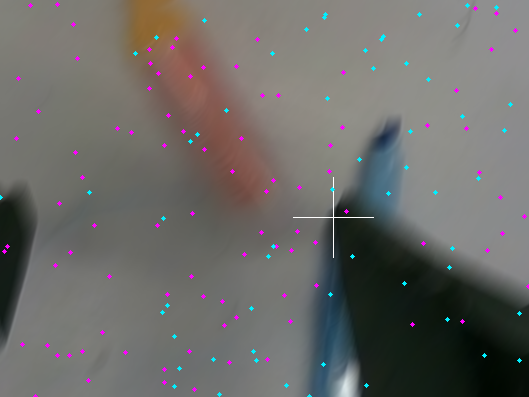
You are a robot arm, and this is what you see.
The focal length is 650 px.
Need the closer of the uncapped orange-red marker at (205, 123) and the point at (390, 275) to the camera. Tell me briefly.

Looks like the point at (390, 275).

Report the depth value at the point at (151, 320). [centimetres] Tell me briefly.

Approximately 22.4 cm.

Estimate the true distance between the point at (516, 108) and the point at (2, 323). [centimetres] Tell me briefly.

Roughly 18.3 cm.

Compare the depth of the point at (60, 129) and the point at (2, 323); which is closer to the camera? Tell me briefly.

The point at (2, 323).

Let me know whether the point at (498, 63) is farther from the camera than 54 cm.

No.

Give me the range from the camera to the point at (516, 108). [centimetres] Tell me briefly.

Approximately 23.3 cm.

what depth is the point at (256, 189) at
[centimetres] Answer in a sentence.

The camera is 21.5 cm from the point at (256, 189).

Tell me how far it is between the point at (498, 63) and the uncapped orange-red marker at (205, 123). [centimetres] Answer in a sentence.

My estimate is 10.5 cm.

